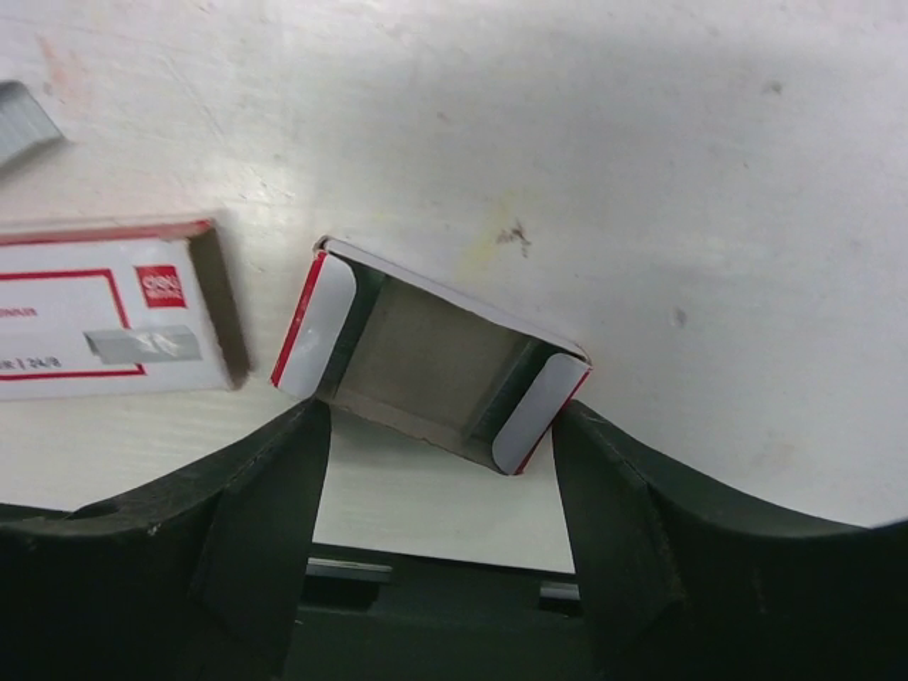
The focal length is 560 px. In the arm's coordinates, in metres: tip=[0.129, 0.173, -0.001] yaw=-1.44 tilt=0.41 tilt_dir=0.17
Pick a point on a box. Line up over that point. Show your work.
Box: pixel (395, 348)
Spot straight below the gripper: (440, 408)
Error right in the image ≈ -0.011 m
Error up in the image ≈ 0.020 m
Image right, in the arm's axes = (cos(yaw), sin(yaw)) = (cos(-1.44), sin(-1.44)) = (0.130, -0.991)
Image up, in the arm's axes = (-sin(yaw), cos(yaw)) = (0.991, 0.130)
Move = error right × image right + error up × image up = -0.011 × (0.130, -0.991) + 0.020 × (0.991, 0.130) = (0.018, 0.014) m
New position = tip + move = (0.129, 0.173) + (0.018, 0.014) = (0.147, 0.187) m
Length of the move = √(0.018² + 0.014²) = 0.023 m
Already lined up (within 0.02 m)? 0.023 ≥ 0.02, so no
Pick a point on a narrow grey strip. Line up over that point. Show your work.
Narrow grey strip: pixel (159, 344)
Spot straight below the gripper: (440, 408)
Error right in the image ≈ -0.064 m
Error up in the image ≈ 0.025 m
Image right, in the arm's axes = (cos(yaw), sin(yaw)) = (cos(-1.44), sin(-1.44)) = (0.130, -0.991)
Image up, in the arm's axes = (-sin(yaw), cos(yaw)) = (0.991, 0.130)
Move = error right × image right + error up × image up = -0.064 × (0.130, -0.991) + 0.025 × (0.991, 0.130) = (0.016, 0.067) m
New position = tip + move = (0.129, 0.173) + (0.016, 0.067) = (0.145, 0.240) m
Length of the move = √(0.016² + 0.067²) = 0.069 m
Already lined up (within 0.02 m)? 0.069 ≥ 0.02, so no
